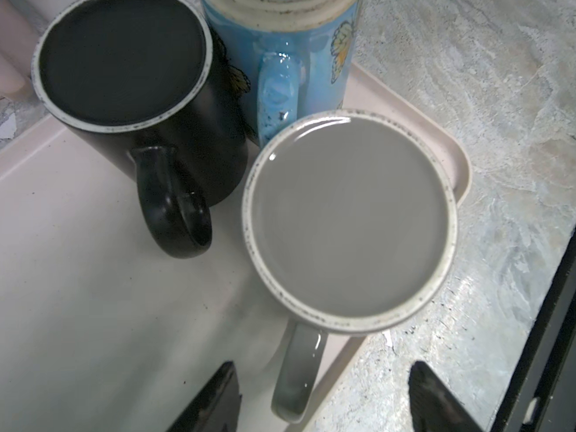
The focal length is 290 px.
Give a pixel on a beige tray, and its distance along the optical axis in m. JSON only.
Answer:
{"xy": [43, 300], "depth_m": 0.215}

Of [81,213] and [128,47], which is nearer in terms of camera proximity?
[128,47]

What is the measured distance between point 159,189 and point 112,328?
114mm

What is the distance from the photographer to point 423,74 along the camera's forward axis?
0.25 meters

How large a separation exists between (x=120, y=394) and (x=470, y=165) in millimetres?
281

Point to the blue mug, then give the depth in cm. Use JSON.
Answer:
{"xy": [275, 8], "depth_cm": 13.0}

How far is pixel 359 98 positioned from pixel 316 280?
19.7cm

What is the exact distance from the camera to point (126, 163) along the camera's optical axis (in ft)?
0.54

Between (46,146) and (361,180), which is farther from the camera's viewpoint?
(46,146)

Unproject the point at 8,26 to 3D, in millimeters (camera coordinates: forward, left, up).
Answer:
(230, 196, 127)

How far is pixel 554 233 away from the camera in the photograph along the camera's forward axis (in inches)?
8.20

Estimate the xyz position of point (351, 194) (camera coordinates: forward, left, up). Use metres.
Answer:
(0.106, -0.024, 0.007)

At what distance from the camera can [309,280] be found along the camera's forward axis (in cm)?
9.7

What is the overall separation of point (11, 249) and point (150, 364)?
12.4 centimetres

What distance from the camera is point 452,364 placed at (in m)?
0.19

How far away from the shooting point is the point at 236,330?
20.3cm

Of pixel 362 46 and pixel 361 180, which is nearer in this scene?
pixel 361 180

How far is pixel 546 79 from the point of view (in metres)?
0.25

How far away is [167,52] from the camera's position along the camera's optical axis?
5.90 inches
